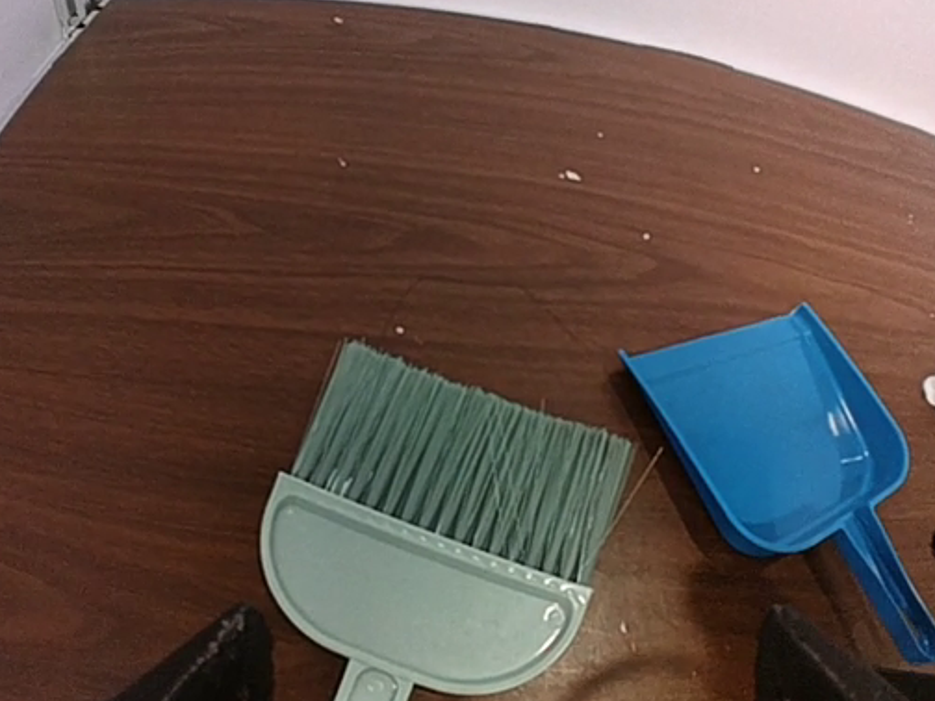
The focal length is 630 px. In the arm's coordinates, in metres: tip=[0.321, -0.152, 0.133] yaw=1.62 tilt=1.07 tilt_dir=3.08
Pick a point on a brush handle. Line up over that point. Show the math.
Brush handle: at (370, 696)
Going straight down, the gripper lands at: (443, 684)
Offset right in the picture ≈ -0.024 m
Offset up in the picture ≈ -0.006 m
Picture right, in the arm's axes = (cos(yaw), sin(yaw)) = (cos(1.62), sin(1.62)) = (-0.049, 0.999)
Picture up, in the arm's axes = (-sin(yaw), cos(yaw)) = (-0.999, -0.049)
Move = offset right × picture right + offset up × picture up = -0.024 × (-0.049, 0.999) + (-0.006) × (-0.999, -0.049) = (0.007, -0.024) m
Goal = tip + move = (0.321, -0.152) + (0.007, -0.024) = (0.328, -0.176) m
Length of the move = √(0.007² + (-0.024)²) = 0.025 m
Already lined up (within 0.02 m)? 0.025 ≥ 0.02, so no
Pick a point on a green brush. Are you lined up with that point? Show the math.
Green brush: at (436, 529)
Going straight down, the gripper lands at: (443, 684)
Offset right in the picture ≈ -0.004 m
Offset up in the picture ≈ 0.056 m
Picture right, in the arm's axes = (cos(yaw), sin(yaw)) = (cos(1.62), sin(1.62)) = (-0.049, 0.999)
Picture up, in the arm's axes = (-sin(yaw), cos(yaw)) = (-0.999, -0.049)
Move = offset right × picture right + offset up × picture up = -0.004 × (-0.049, 0.999) + 0.056 × (-0.999, -0.049) = (-0.056, -0.007) m
Goal = tip + move = (0.321, -0.152) + (-0.056, -0.007) = (0.265, -0.159) m
Length of the move = √((-0.056)² + (-0.007)²) = 0.056 m
Lined up (within 0.02 m)? 0.056 ≥ 0.02, so no
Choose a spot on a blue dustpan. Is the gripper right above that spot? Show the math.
Blue dustpan: at (781, 434)
Going straight down, the gripper lands at: (443, 684)
Offset right in the picture ≈ 0.153 m
Offset up in the picture ≈ 0.109 m
Picture right, in the arm's axes = (cos(yaw), sin(yaw)) = (cos(1.62), sin(1.62)) = (-0.049, 0.999)
Picture up, in the arm's axes = (-sin(yaw), cos(yaw)) = (-0.999, -0.049)
Move = offset right × picture right + offset up × picture up = 0.153 × (-0.049, 0.999) + 0.109 × (-0.999, -0.049) = (-0.116, 0.148) m
Goal = tip + move = (0.321, -0.152) + (-0.116, 0.148) = (0.205, -0.004) m
Length of the move = √((-0.116)² + 0.148²) = 0.188 m
Lined up (within 0.02 m)? 0.188 ≥ 0.02, so no
